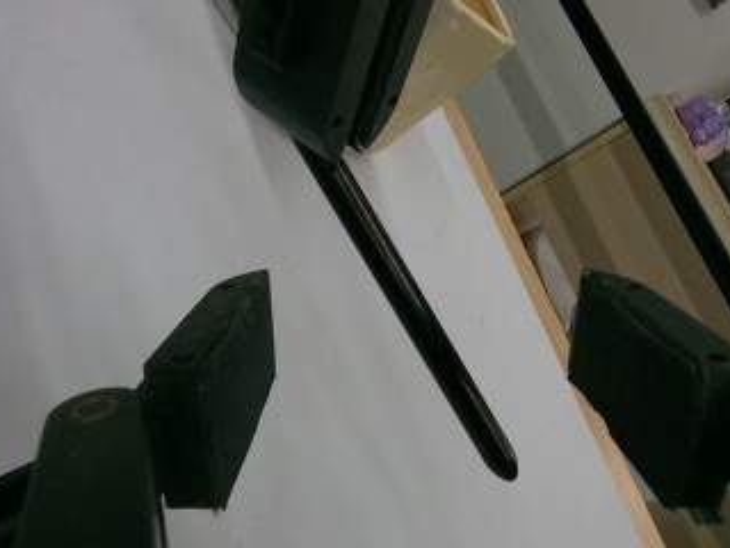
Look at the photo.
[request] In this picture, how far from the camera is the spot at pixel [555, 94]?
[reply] Its depth is about 135.8 centimeters.
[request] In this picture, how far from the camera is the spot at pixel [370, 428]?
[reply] Its depth is about 21.9 centimeters.
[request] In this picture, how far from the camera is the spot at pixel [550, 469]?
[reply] Its depth is about 31.1 centimeters.
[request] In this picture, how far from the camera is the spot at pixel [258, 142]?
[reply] Its depth is about 25.1 centimeters.
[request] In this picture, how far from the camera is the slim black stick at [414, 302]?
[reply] Its depth is about 10.5 centimeters.
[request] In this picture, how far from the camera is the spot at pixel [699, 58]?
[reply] Its depth is about 113.0 centimeters.
